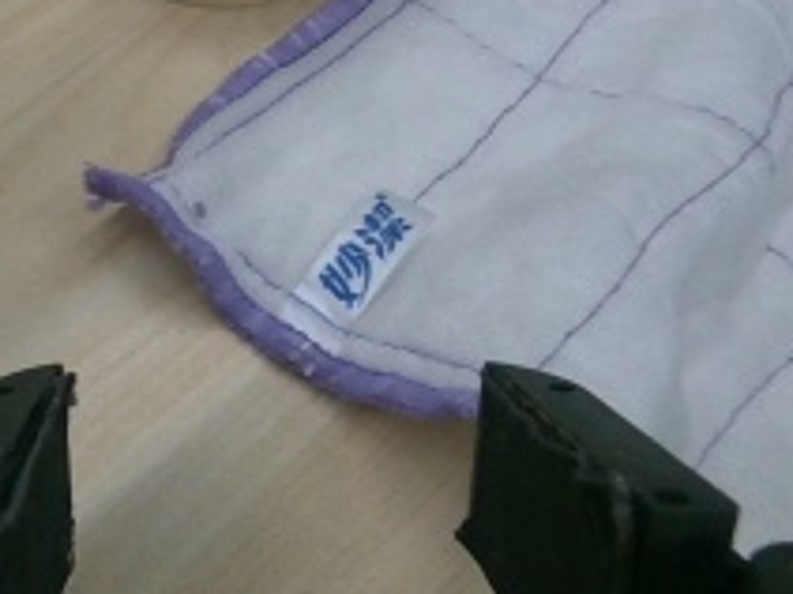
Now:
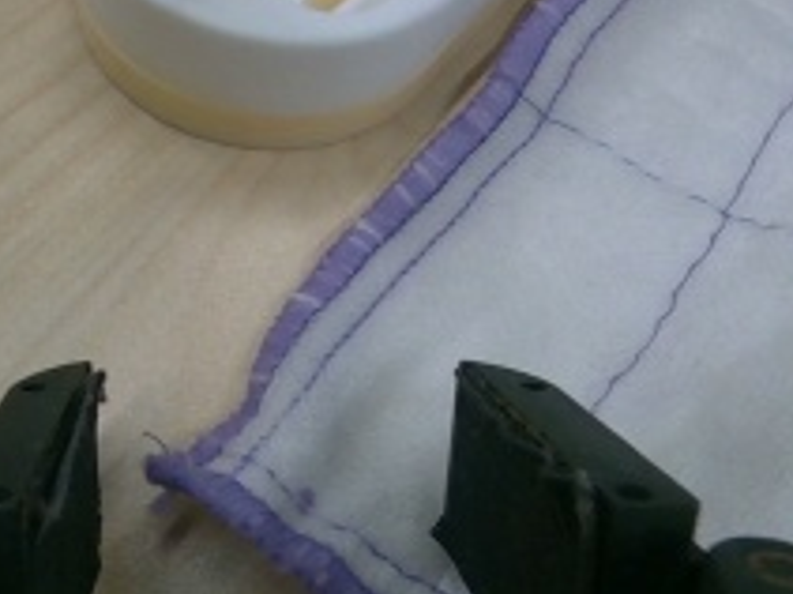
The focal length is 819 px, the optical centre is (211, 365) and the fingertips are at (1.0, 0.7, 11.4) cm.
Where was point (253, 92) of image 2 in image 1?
out of view
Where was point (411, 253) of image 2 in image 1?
[298, 79]
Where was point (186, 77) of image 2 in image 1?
out of view
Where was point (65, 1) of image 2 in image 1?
out of view
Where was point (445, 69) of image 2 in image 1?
out of view
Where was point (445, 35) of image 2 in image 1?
out of view
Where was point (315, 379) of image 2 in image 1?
[215, 144]
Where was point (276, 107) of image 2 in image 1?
out of view
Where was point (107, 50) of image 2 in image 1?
out of view
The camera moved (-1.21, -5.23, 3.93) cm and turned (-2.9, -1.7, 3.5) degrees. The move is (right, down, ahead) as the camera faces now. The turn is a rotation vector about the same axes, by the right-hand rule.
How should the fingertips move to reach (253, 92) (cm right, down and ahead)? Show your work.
Match in image 1: out of view, so can't triangulate
Depth by eye ≈ 12.1 cm
Right of the camera = (x - centre x) · depth / focal length = (253 - 211) · 12.1 / 819 = 0.6 cm
Down from the camera = (y - centre y) · depth / focal length = (92 - 365) · 12.1 / 819 = -4.0 cm
From the fingertips = (right, down, depth) - fingertips = (0.6, -4.0, 12.1) - (1.0, 0.7, 11.4) = (-0.4, -4.7, 0.7) cm
Between the fingers? no
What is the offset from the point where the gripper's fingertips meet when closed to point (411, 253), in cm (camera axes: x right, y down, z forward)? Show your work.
Match in image 1: (298, 79)
Lens distortion: small
With the camera's turn undone = (298, 79) rotated by (2.9, 1.7, -3.5) degrees = (305, 25)
Shift in y = 25 - 253 = -228 px
Pixels from centre = 25 - 365 = -340 px
Depth = (focal length · move down - pixels from centre · move ahead) / shift = (819 · (-5.23) - (-340) · 3.93) / (-228) = (-4283.37 - (-1336.2)) / (-228) = -2947.17 / (-228) = 12.9 cm
Right of the camera = (x - centre x) · depth / focal length = (411 - 211) · 12.9 / 819 = 3.2 cm
Down from the camera = (y - centre y) · depth / focal length = (253 - 365) · 12.9 / 819 = -1.8 cm
From the fingertips = (right, down, depth) - fingertips = (3.2, -1.8, 12.9) - (1.0, 0.7, 11.4) = (2.2, -2.5, 1.5) cm
Between the fingers? no
